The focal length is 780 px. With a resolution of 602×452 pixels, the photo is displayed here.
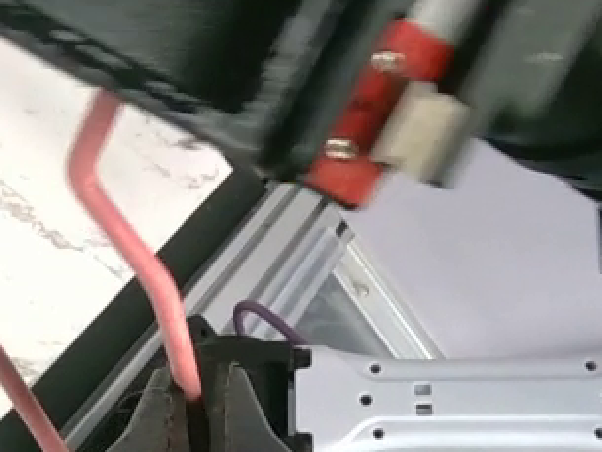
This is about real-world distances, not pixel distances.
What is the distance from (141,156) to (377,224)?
24.6cm

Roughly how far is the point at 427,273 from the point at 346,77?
66.8 centimetres

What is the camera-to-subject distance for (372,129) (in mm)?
91

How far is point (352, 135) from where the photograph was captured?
90 millimetres

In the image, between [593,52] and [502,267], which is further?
[502,267]

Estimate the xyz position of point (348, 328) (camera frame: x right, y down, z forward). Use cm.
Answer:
(4.2, 9.3, 70.4)

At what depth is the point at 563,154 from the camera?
137 millimetres

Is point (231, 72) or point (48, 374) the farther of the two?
point (48, 374)

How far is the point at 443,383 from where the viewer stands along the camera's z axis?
40.5 cm

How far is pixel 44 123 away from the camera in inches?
21.08

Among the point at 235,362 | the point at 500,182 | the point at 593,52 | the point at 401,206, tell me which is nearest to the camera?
the point at 593,52

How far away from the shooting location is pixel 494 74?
0.289 ft

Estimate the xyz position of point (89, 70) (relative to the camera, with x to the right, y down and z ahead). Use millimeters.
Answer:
(-22, -16, 82)

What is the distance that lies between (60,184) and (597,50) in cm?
46.3

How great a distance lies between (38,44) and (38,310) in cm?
43.4

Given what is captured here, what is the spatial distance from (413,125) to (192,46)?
1.01 inches

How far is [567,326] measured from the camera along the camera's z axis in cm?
70.6

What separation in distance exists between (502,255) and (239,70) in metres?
0.64

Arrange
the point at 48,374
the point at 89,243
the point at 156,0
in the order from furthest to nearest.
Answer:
the point at 89,243 > the point at 48,374 > the point at 156,0

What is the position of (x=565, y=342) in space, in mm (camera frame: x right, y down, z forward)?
(235, 106, 717)

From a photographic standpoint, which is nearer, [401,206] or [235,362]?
[235,362]

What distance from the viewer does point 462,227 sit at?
697mm

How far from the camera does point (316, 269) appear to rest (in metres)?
0.69
